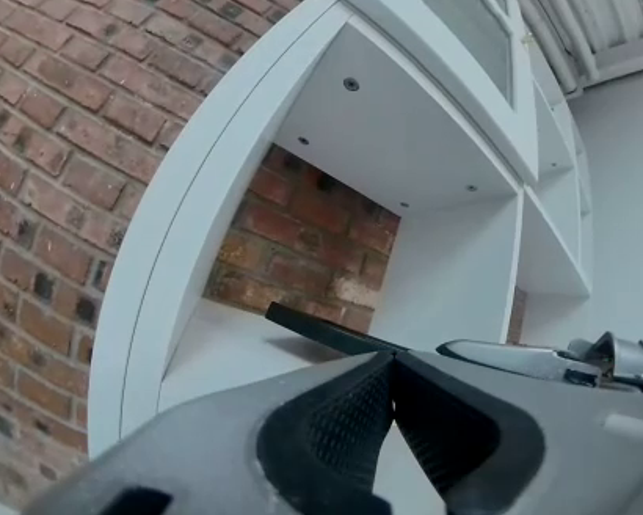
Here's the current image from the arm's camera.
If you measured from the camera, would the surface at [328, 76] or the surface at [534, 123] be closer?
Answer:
The surface at [328, 76]
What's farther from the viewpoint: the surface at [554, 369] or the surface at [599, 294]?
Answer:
The surface at [599, 294]
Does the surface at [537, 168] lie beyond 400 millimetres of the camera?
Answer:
No
